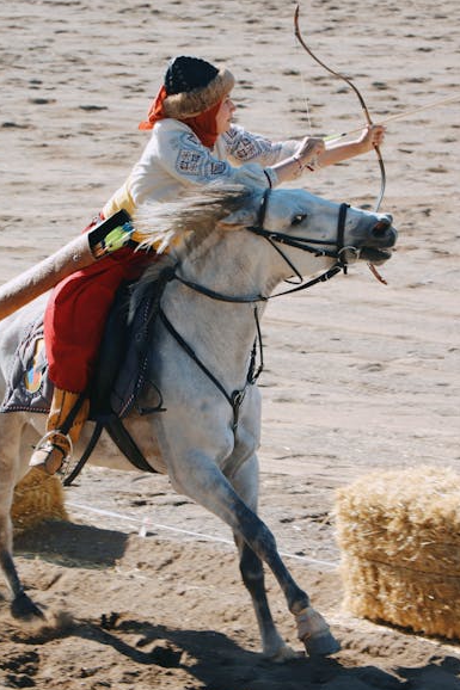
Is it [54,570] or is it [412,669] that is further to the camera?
[54,570]

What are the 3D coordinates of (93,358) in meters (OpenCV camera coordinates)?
(-0.58, 0.06, 12.28)

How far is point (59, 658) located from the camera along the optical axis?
12.1 metres

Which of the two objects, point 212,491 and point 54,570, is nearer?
point 212,491

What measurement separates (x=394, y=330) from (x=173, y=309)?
9384 millimetres

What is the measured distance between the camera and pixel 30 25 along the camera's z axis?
38.9 metres

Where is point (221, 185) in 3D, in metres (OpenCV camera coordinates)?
(-0.03, -0.63, 11.43)

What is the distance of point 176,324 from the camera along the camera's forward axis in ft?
39.4

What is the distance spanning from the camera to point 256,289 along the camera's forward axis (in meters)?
11.8

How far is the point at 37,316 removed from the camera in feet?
43.0

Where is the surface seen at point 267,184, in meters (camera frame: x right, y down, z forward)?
(0.15, -0.66, 11.79)

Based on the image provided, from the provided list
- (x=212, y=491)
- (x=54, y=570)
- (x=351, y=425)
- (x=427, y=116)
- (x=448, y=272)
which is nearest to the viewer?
(x=212, y=491)

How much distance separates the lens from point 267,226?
1143 cm

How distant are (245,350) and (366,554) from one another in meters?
1.51

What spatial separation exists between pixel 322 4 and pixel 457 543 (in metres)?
27.3

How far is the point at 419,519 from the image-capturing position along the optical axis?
1245 centimetres

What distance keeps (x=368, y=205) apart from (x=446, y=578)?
45.6ft

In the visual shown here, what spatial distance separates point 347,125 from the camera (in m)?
30.0

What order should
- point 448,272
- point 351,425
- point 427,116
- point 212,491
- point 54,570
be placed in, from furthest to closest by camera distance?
1. point 427,116
2. point 448,272
3. point 351,425
4. point 54,570
5. point 212,491

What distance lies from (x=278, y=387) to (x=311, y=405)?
29.6 inches

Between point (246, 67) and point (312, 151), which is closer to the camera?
point (312, 151)

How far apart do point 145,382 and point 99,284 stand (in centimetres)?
62

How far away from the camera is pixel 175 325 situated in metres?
12.0
